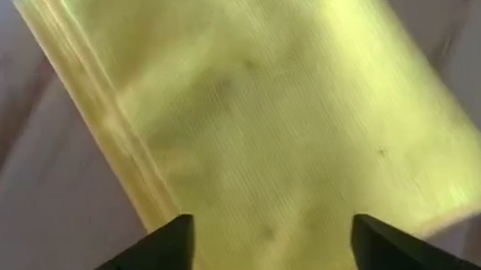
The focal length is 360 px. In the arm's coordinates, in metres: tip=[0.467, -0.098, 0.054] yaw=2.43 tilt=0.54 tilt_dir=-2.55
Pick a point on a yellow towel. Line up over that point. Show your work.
Yellow towel: pixel (280, 123)
Spot straight below the gripper: (250, 232)
Offset right in the image ≈ 0.014 m
Offset up in the image ≈ 0.052 m
Image right, in the arm's axes = (cos(yaw), sin(yaw)) = (cos(2.43), sin(2.43)) = (-0.757, 0.653)
Image up, in the arm's axes = (-sin(yaw), cos(yaw)) = (-0.653, -0.757)
Move = offset right × image right + offset up × image up = 0.014 × (-0.757, 0.653) + 0.052 × (-0.653, -0.757) = (-0.045, -0.030) m
New position = tip + move = (0.467, -0.098) + (-0.045, -0.030) = (0.422, -0.128) m
Length of the move = √((-0.045)² + (-0.030)²) = 0.054 m
Already lined up (within 0.02 m)? 0.054 ≥ 0.02, so no
